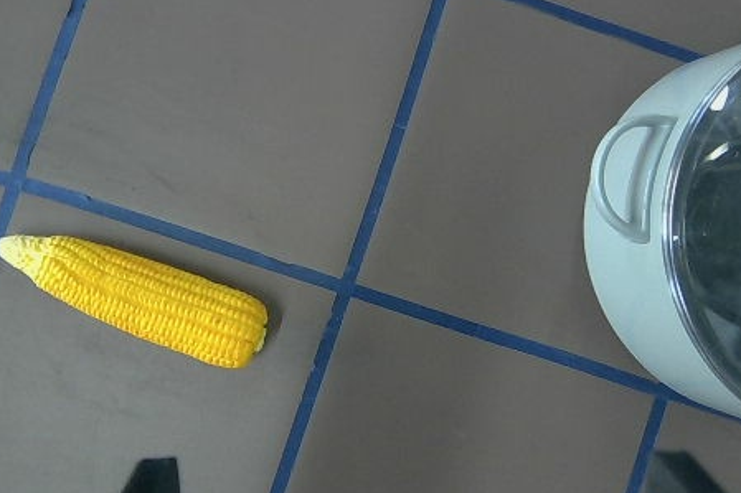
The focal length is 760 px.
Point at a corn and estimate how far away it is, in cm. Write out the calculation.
Position in the image: (208, 320)
Endpoints: (117, 326), (142, 258)
Apparent size = √((142 − 117)² + (326 − 258)²) = 72 px
True size ≈ 4.6 cm
Depth = focal length × true size ÷ apparent size = 760 × 4.6 ÷ 72 = 48.6 cm
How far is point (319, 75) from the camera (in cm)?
54.4
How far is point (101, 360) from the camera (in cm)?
52.7
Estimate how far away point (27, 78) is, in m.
0.532
